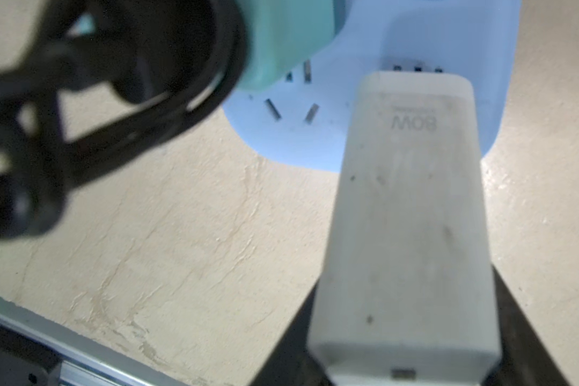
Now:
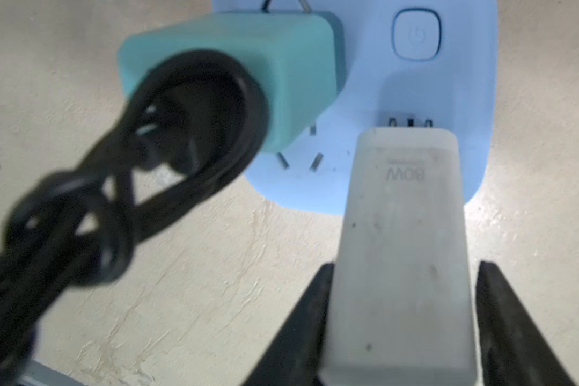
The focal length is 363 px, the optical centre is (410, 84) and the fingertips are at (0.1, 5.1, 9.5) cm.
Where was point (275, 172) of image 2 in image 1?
[266, 124]
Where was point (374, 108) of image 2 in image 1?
[377, 54]
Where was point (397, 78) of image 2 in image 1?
[405, 19]
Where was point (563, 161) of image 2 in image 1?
out of view
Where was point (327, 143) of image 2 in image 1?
[323, 93]
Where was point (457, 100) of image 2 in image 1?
[473, 46]
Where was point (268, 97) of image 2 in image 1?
[246, 17]
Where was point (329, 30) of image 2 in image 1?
out of view
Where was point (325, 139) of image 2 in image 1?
[322, 89]
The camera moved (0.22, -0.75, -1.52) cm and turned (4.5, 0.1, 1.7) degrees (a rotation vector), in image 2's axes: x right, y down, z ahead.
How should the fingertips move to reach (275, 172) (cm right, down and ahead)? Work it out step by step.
Match in image 1: (266, 124)
Lens distortion: small, but non-square pixels can throw off triangulation
Depth ≈ 13.4 cm
Right of the camera ≈ -5.0 cm
Down from the camera ≈ 3.0 cm
Offset = (right, down, depth) - fingertips = (-5.0, 3.0, 13.4) - (0.1, 5.1, 9.5) = (-5.1, -2.1, 3.9) cm
Between the fingers? no
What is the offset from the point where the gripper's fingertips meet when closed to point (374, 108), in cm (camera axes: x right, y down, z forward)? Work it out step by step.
Match in image 1: (377, 54)
Lens distortion: small, but non-square pixels can throw off triangulation
Depth ≈ 12.4 cm
Right of the camera = (x - centre x) × depth / focal length = (374 - 410) × 12.4 / 363 = -1.2 cm
Down from the camera = (y - centre y) × depth / focal length = (108 - 84) × 12.4 / 363 = 0.8 cm
Offset = (right, down, depth) - fingertips = (-1.2, 0.8, 12.4) - (0.1, 5.1, 9.5) = (-1.3, -4.3, 2.9) cm
Between the fingers? no
